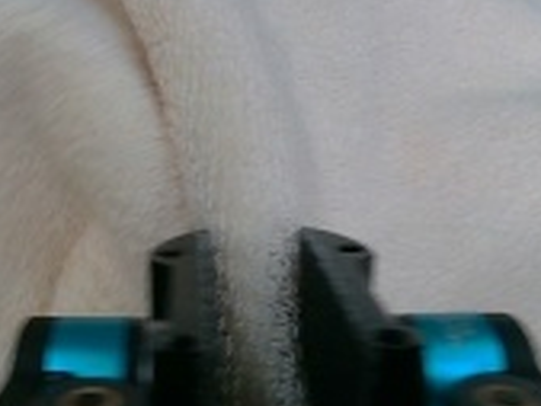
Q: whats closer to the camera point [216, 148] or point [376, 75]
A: point [216, 148]
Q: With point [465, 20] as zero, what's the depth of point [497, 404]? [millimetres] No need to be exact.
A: -141 mm
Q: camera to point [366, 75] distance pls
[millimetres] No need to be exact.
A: 200 mm
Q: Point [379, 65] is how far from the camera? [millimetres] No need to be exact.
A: 203 mm
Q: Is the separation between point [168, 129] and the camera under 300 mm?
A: yes
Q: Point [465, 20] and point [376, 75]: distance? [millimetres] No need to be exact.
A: 35 mm
